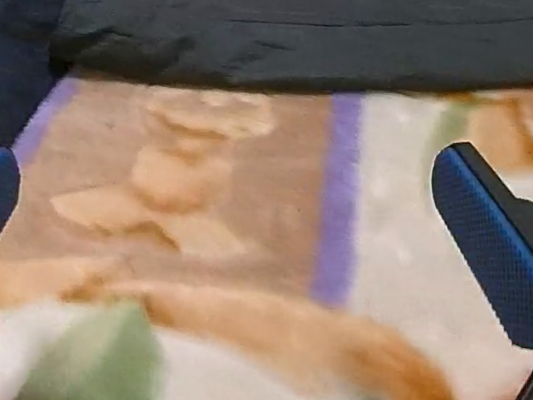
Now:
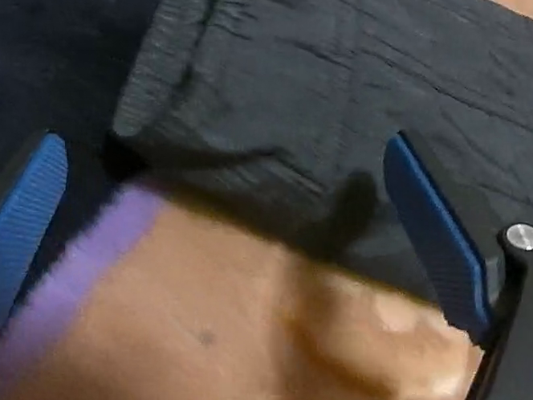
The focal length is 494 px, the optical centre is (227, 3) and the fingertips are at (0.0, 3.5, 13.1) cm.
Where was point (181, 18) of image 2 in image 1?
[71, 6]
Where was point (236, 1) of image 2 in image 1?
out of view
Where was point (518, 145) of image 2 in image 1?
out of view
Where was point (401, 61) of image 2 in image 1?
out of view
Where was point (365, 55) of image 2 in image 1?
out of view
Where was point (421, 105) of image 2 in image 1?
out of view
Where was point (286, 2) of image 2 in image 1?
out of view
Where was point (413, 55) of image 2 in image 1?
out of view
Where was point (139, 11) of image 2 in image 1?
[53, 14]
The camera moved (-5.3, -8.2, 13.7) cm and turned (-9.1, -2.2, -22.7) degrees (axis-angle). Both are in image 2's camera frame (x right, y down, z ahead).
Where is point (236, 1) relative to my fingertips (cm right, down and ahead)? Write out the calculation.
Match in image 1: out of view, so can't triangulate
Depth by eye ~ 13.9 cm
Right of the camera = (x - centre x) * depth / focal length = (236 - 227) * 13.9 / 494 = 0.3 cm
Down from the camera = (y - centre y) * depth / focal length = (1 - 3) * 13.9 / 494 = -0.1 cm
From the fingertips = (right, down, depth) - fingertips = (0.3, -0.1, 13.9) - (0.0, 3.5, 13.1) = (0.3, -3.6, 0.8) cm
Between the fingers? no
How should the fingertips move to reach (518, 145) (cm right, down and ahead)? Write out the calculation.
Match in image 1: out of view, so can't triangulate
Depth by eye ~ 14.0 cm
Right of the camera ~ 9.8 cm
Down from the camera ~ 4.8 cm
From the fingertips = (right, down, depth) - fingertips = (9.8, 4.8, 14.0) - (0.0, 3.5, 13.1) = (9.8, 1.3, 0.9) cm
Between the fingers? no
